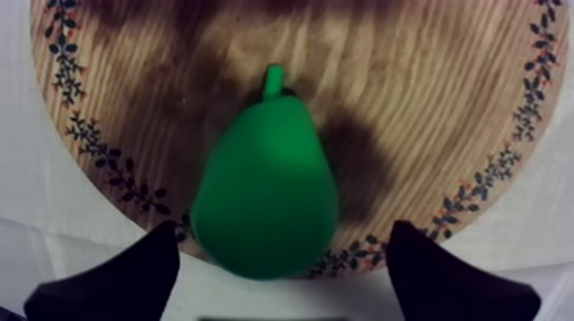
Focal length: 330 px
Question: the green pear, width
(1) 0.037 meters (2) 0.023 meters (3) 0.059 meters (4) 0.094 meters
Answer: (3) 0.059 meters

